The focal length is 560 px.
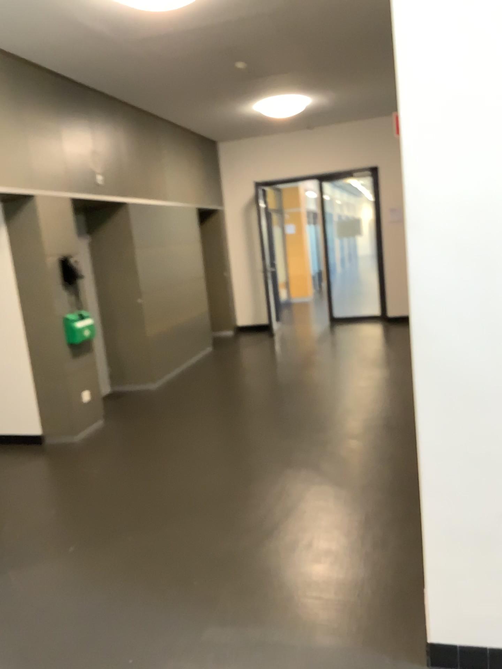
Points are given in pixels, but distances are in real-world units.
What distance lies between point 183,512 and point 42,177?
2.84 m

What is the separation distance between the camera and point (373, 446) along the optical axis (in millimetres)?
3967

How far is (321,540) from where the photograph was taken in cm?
285

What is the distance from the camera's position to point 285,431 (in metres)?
4.45

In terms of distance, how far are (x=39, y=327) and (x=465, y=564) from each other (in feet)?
12.4

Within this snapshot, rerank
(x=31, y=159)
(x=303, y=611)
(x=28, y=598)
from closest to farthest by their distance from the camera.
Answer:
(x=303, y=611), (x=28, y=598), (x=31, y=159)

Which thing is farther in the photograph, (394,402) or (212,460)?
(394,402)

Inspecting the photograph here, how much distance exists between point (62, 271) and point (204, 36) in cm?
220

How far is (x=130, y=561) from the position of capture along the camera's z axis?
9.36 feet

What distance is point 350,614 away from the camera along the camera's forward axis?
7.55 ft

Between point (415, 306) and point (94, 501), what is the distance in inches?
103

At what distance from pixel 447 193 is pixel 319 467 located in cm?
241

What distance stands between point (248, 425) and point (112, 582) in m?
2.13

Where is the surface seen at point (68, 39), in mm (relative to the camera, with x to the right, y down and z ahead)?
(-1318, -2089, 4094)

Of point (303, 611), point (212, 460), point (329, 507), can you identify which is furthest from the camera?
point (212, 460)

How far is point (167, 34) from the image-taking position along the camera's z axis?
4117mm

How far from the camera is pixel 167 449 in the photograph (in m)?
4.37

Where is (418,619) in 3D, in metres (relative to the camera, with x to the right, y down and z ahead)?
(0.66, 1.14, 2.20)

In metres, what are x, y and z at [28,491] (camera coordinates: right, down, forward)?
(-1.50, 1.11, 3.83)

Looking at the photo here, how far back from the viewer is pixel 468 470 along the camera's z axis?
184cm

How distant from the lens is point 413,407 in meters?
1.88

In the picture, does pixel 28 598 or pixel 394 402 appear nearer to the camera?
pixel 28 598

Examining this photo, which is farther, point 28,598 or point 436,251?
point 28,598
